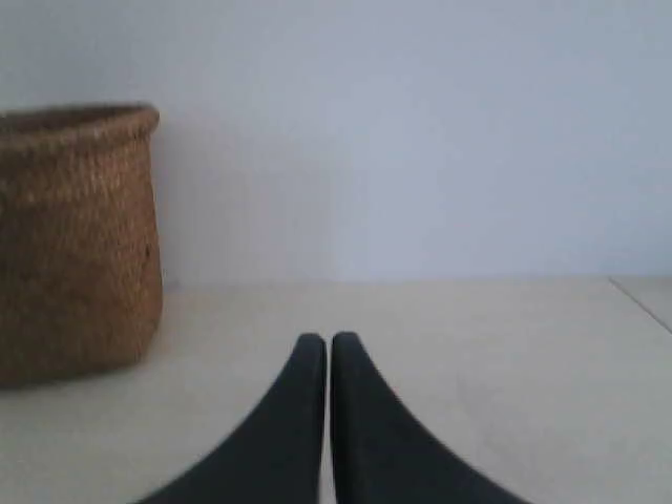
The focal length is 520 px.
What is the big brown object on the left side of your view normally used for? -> Holding or storing things
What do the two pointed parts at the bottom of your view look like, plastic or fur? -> Dark plastic, it seems
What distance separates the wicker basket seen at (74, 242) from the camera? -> 18.5 inches
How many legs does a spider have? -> Eight
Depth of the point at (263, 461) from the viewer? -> 2.7 inches
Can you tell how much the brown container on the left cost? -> No, I can't tell its price from the photo
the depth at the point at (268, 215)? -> 26.3 inches
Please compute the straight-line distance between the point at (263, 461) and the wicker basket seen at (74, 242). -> 18.1 inches
